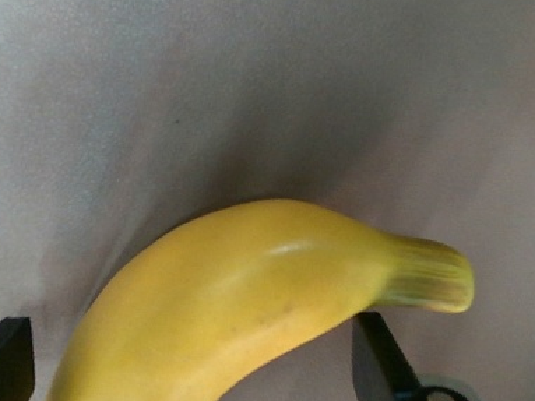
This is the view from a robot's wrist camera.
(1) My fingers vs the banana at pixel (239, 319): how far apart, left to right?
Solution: Roughly 1.3 cm right.
